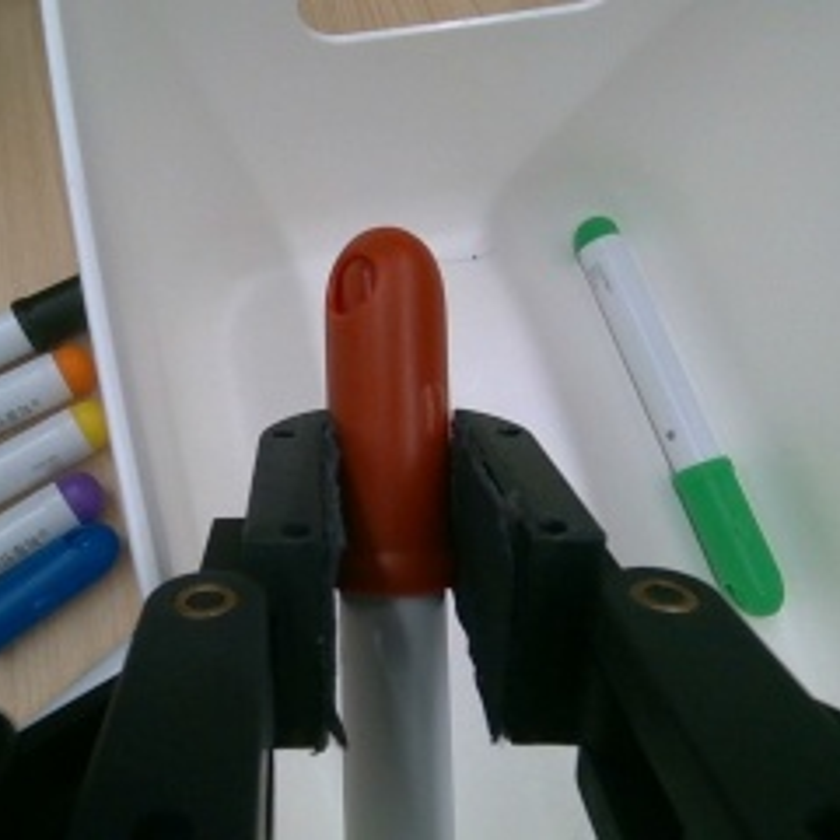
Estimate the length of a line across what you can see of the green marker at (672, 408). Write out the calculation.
True span ≈ 13.2 cm
Endpoints: (588, 219), (765, 615)
Span in pixels = √((765 - 588)² + (615 - 219)²) = 434 px
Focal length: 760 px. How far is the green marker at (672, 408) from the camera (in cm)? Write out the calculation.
Depth = focal length · true span / span in pixels = 760 · 13.2 / 434 = 23.1 cm
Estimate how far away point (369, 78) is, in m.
0.188
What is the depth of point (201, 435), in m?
0.224
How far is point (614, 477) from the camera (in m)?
0.233
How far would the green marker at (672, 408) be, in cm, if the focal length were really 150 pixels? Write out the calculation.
Depth = focal length · true span / span in pixels = 150 · 13.2 / 434 = 4.6 cm
